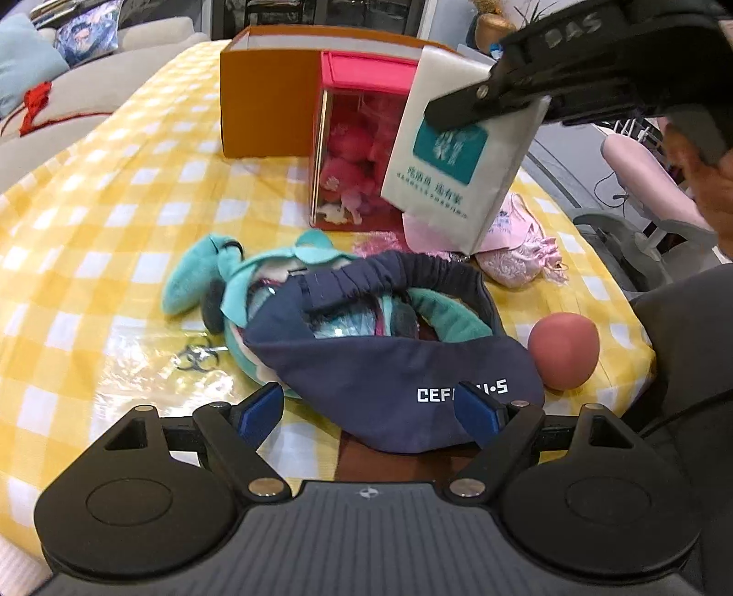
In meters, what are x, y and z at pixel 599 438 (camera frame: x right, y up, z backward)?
(0.066, -0.038, -0.075)

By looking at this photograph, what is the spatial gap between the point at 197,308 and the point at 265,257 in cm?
5.6

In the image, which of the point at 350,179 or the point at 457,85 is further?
the point at 350,179

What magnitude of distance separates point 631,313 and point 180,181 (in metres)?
0.446

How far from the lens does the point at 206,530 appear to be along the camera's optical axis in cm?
4.2

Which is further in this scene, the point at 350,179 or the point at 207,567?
the point at 350,179

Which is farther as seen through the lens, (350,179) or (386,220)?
(386,220)

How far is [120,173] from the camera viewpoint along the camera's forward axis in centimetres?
26.5

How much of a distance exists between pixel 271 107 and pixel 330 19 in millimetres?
2675

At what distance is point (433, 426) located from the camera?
15.5 centimetres

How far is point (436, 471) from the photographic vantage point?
0.506 ft

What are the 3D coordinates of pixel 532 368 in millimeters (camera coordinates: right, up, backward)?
(91, -35, -173)

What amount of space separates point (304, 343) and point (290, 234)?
122mm

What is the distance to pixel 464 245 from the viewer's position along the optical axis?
175mm

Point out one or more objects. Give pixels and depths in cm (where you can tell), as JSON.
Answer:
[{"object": "clear container", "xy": [347, 184]}, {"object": "desk", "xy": [91, 219], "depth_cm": 22.1}, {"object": "white tissue pack", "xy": [458, 160], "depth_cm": 15.3}, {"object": "pink satin pouch", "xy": [517, 257], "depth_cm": 23.1}, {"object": "smooth reddish ball", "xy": [563, 350], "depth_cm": 17.6}, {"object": "navy fabric cap", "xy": [393, 367], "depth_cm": 15.5}]

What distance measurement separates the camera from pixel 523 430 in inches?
3.08

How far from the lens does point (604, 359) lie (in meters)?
0.219

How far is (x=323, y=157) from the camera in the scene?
20.7 centimetres
